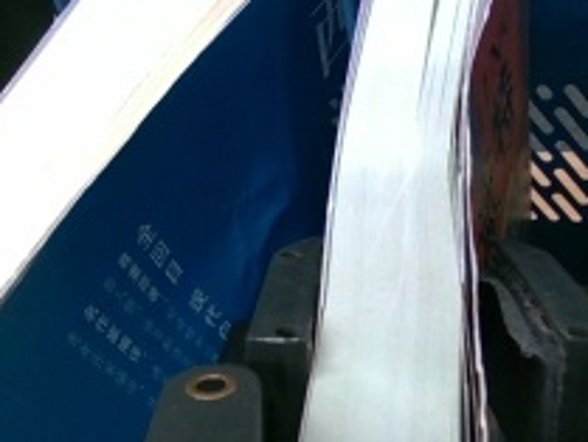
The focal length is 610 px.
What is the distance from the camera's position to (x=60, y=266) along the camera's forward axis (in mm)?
108

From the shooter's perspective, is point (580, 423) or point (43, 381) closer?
point (580, 423)

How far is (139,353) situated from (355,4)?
3.21 inches

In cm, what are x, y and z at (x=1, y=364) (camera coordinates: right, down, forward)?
(-4.6, 2.3, 10.0)

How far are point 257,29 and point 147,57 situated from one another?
0.99 inches

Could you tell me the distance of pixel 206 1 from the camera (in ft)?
0.464

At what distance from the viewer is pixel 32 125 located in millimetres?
129

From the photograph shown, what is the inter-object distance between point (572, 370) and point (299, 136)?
0.377 ft

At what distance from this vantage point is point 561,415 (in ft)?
0.226

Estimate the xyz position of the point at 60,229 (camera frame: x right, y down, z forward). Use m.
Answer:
(-0.039, 0.002, 0.106)

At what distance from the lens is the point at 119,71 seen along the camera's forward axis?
133 millimetres

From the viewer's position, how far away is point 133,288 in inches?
4.88

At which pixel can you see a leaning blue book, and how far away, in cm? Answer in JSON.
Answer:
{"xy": [150, 249], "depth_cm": 12.7}

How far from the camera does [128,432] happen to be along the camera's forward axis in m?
0.125

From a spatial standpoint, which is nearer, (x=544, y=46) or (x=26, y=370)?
(x=26, y=370)

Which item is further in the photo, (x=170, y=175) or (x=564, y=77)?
(x=564, y=77)

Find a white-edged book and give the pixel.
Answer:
(392,260)

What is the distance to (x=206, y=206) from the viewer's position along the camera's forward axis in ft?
0.463
